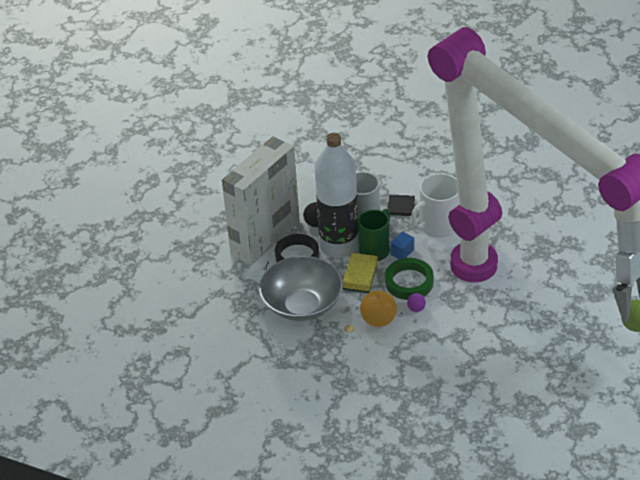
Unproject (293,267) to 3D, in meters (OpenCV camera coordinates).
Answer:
(-0.057, 0.059, 3.425)

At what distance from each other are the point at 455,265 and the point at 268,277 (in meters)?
0.403

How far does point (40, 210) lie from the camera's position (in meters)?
3.643

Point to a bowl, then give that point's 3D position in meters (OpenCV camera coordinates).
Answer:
(301,287), at (-0.040, 0.103, 3.422)

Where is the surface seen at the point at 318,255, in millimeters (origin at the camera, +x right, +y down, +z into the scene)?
(-3, 34, 3476)

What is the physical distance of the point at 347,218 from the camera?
11.205 feet

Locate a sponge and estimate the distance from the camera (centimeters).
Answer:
[360, 273], 341.4 centimeters

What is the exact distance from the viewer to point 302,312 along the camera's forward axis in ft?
11.058

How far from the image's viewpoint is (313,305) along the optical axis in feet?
11.101

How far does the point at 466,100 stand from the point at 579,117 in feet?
2.425

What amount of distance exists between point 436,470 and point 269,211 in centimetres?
72.2

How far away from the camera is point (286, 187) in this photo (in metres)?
3.466

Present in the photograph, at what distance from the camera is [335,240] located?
11.332 feet

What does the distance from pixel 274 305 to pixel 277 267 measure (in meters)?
0.089

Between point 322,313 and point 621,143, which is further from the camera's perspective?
point 621,143

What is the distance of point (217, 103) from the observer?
3.892 metres

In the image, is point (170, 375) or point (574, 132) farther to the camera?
point (170, 375)

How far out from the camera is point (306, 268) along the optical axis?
342.6cm

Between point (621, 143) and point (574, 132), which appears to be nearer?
point (574, 132)
